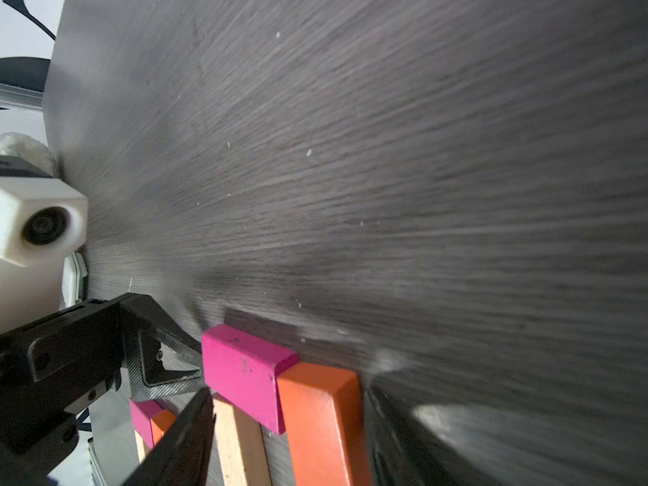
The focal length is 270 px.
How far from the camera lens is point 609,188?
2.36 inches

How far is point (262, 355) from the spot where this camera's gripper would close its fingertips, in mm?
28

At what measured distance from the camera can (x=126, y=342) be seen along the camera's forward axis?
165 millimetres

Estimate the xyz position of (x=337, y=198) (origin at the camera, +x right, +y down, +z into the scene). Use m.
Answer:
(0.004, -0.014, 0.097)

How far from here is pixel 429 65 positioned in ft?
0.25

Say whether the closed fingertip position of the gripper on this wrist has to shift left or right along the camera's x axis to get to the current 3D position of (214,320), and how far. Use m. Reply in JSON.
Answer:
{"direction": "left", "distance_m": 0.056}

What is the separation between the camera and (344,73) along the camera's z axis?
90mm

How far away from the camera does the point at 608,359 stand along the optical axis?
6.3 cm

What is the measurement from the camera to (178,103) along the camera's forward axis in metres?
0.15

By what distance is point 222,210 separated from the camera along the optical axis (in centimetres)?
13.9

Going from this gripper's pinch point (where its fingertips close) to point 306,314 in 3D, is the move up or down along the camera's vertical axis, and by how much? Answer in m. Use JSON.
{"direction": "up", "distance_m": 0.024}

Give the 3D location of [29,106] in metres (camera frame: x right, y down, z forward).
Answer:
(-0.638, -0.277, 0.520)

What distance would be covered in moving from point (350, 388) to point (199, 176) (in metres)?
0.13

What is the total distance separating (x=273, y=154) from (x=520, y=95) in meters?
0.08

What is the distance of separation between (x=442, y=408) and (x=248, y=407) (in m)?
0.08

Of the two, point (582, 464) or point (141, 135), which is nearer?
point (582, 464)

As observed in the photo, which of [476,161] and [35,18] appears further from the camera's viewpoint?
[35,18]

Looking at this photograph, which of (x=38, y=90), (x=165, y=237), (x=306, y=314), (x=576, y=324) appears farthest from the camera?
(x=38, y=90)

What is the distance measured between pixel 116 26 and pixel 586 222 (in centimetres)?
31.0

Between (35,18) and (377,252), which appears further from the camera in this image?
(35,18)

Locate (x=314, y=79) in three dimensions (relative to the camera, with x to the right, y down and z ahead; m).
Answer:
(-0.004, -0.054, 0.097)

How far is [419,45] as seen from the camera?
77 millimetres

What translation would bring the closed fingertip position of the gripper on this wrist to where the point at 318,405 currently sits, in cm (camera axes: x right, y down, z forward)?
(0.8, 0.1, 0.0)

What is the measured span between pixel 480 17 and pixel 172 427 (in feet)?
0.40

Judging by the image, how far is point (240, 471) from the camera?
5.22 inches

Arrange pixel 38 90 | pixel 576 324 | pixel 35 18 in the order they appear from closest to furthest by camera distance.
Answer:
1. pixel 576 324
2. pixel 35 18
3. pixel 38 90

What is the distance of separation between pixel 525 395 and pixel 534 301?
0.02 meters
